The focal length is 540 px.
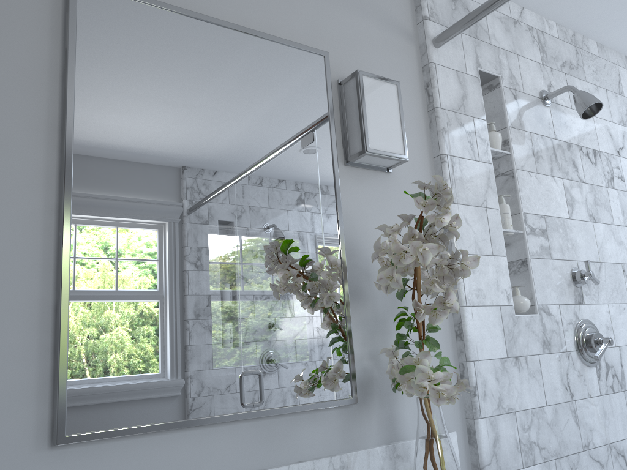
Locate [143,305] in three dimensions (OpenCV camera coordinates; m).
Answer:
(-0.35, 0.14, 1.12)

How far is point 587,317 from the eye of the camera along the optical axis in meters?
4.26

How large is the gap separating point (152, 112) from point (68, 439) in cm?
70

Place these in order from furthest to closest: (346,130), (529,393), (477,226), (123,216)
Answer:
(477,226), (529,393), (346,130), (123,216)

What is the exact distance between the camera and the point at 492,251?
4.82 metres

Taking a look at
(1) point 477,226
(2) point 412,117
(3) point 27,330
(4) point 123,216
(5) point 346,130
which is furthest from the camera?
(1) point 477,226

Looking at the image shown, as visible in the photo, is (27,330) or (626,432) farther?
(626,432)

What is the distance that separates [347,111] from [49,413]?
1.06 metres

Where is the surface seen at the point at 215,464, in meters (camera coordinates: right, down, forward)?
(-0.21, 0.49, 1.16)

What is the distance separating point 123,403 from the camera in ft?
3.47

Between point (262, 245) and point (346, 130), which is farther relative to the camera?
point (346, 130)

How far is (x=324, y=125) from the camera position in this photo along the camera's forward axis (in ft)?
4.92

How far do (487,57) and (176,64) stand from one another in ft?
16.6

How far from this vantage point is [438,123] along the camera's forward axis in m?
1.76

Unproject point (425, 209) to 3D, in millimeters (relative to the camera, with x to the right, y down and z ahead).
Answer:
(236, -54, 1149)

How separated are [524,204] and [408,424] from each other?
3901mm

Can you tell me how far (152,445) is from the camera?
110 centimetres

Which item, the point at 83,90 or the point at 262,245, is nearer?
the point at 83,90

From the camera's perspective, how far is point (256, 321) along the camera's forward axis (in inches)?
49.5

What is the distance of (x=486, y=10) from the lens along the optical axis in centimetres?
165

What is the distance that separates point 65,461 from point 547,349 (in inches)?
155

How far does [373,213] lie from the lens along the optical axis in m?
1.57

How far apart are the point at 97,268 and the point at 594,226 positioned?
456 cm
